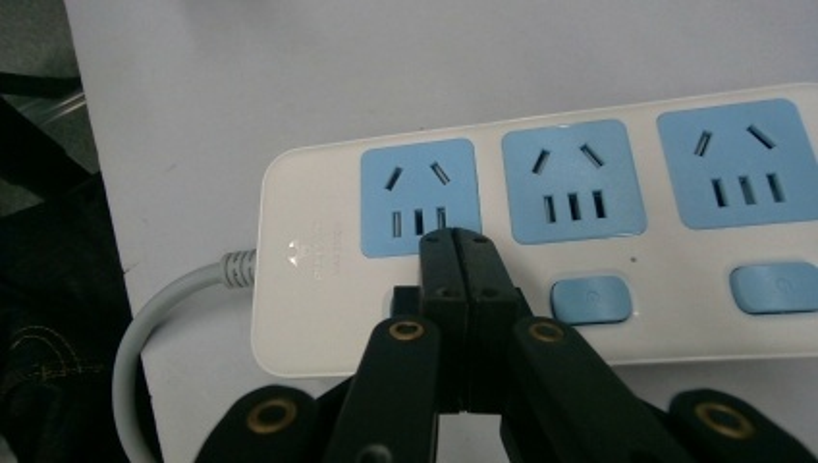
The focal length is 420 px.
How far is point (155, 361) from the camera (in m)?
0.153
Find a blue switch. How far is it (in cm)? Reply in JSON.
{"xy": [774, 288], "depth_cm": 9.7}
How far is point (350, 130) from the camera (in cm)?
16.8
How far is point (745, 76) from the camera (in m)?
0.144
